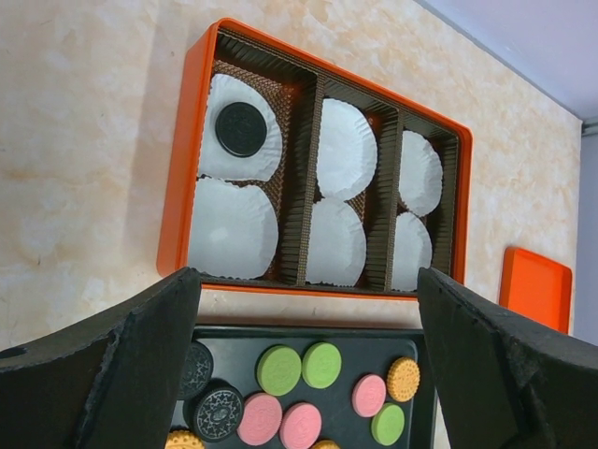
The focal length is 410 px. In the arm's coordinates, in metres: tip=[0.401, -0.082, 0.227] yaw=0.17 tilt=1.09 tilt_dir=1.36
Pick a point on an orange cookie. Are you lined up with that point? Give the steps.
Orange cookie: at (403, 381)
Where the gripper would land, going straight down: (154, 269)
Gap right in the picture ≈ 0.277 m
Gap up in the picture ≈ -0.129 m
Picture right, in the arm's axes = (cos(yaw), sin(yaw)) = (cos(0.17), sin(0.17)) = (0.986, 0.169)
Picture up, in the arm's axes = (-sin(yaw), cos(yaw)) = (-0.169, 0.986)
Move = gap right · picture right + gap up · picture up = 0.277 · (0.986, 0.169) + (-0.129) · (-0.169, 0.986) = (0.295, -0.080) m
Target = tip + move = (0.401, -0.082) + (0.295, -0.080) = (0.696, -0.162) m
Length of the move = √(0.295² + (-0.080)²) = 0.306 m
Lined up (within 0.02 m)? 0.306 ≥ 0.02, so no
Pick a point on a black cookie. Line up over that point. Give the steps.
Black cookie: at (196, 374)
Where the gripper would land, going straight down: (154, 269)
Gap right in the picture ≈ 0.032 m
Gap up in the picture ≈ -0.083 m
Picture right, in the arm's axes = (cos(yaw), sin(yaw)) = (cos(0.17), sin(0.17)) = (0.986, 0.169)
Picture up, in the arm's axes = (-sin(yaw), cos(yaw)) = (-0.169, 0.986)
Move = gap right · picture right + gap up · picture up = 0.032 · (0.986, 0.169) + (-0.083) · (-0.169, 0.986) = (0.046, -0.076) m
Target = tip + move = (0.401, -0.082) + (0.046, -0.076) = (0.447, -0.158) m
Length of the move = √(0.046² + (-0.076)²) = 0.089 m
Lined up already (within 0.02 m)? 0.089 ≥ 0.02, so no
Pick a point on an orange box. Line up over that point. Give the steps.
Orange box: at (234, 49)
Where the gripper would land, going straight down: (154, 269)
Gap right in the picture ≈ 0.046 m
Gap up in the picture ≈ 0.180 m
Picture right, in the arm's axes = (cos(yaw), sin(yaw)) = (cos(0.17), sin(0.17)) = (0.986, 0.169)
Picture up, in the arm's axes = (-sin(yaw), cos(yaw)) = (-0.169, 0.986)
Move = gap right · picture right + gap up · picture up = 0.046 · (0.986, 0.169) + 0.180 · (-0.169, 0.986) = (0.015, 0.185) m
Target = tip + move = (0.401, -0.082) + (0.015, 0.185) = (0.416, 0.103) m
Length of the move = √(0.015² + 0.185²) = 0.186 m
Lined up already (within 0.02 m)? 0.186 ≥ 0.02, so no
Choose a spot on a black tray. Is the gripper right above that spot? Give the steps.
Black tray: at (237, 343)
Where the gripper would land, going straight down: (154, 269)
Gap right in the picture ≈ 0.074 m
Gap up in the picture ≈ -0.065 m
Picture right, in the arm's axes = (cos(yaw), sin(yaw)) = (cos(0.17), sin(0.17)) = (0.986, 0.169)
Picture up, in the arm's axes = (-sin(yaw), cos(yaw)) = (-0.169, 0.986)
Move = gap right · picture right + gap up · picture up = 0.074 · (0.986, 0.169) + (-0.065) · (-0.169, 0.986) = (0.084, -0.052) m
Target = tip + move = (0.401, -0.082) + (0.084, -0.052) = (0.485, -0.134) m
Length of the move = √(0.084² + (-0.052)²) = 0.099 m
Lined up (within 0.02 m)? 0.099 ≥ 0.02, so no
